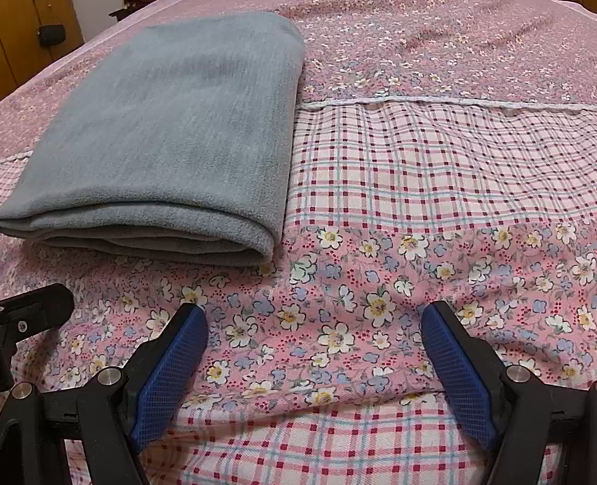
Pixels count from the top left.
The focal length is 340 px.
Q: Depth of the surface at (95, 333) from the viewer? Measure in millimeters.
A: 119 mm
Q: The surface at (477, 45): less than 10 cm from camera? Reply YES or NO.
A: NO
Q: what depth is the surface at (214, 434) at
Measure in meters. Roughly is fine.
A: 0.09 m
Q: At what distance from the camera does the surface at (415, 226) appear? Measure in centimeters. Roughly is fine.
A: 12 cm
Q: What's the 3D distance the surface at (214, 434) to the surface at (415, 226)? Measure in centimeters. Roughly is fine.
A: 10 cm
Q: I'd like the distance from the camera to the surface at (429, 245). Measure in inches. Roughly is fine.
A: 4 in
